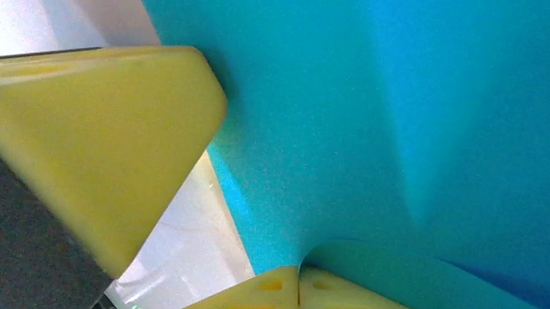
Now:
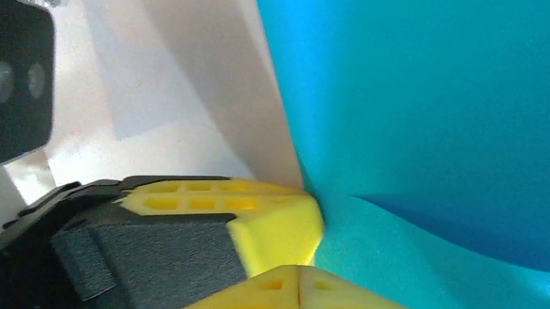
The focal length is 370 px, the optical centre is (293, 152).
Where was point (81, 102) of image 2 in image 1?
hidden
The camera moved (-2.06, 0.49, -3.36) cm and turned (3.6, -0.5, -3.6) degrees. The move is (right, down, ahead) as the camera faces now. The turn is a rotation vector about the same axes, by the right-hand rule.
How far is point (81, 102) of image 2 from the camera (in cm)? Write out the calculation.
Match in image 1: hidden, so can't triangulate
Estimated depth ≈ 31.3 cm
